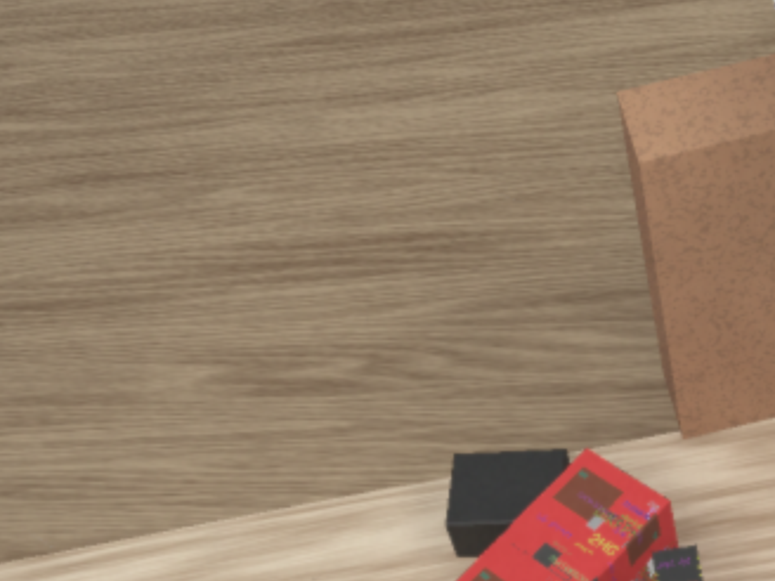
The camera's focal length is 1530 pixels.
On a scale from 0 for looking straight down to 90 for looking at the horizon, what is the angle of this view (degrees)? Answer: 45°.
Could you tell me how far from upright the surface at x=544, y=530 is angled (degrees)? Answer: 90°.
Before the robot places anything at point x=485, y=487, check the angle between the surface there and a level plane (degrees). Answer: 0°.
